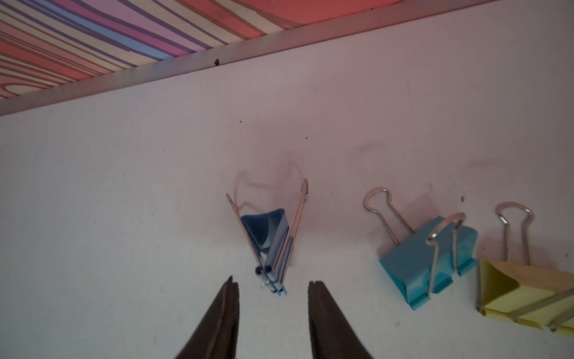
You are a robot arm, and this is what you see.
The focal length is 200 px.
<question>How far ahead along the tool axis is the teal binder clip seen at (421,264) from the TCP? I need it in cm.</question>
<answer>2.8</answer>
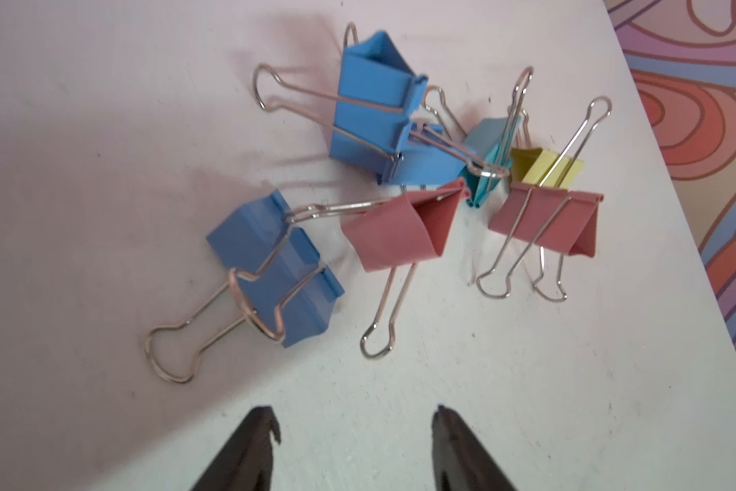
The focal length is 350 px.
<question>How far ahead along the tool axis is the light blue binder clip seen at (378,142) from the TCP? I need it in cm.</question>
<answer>9.1</answer>
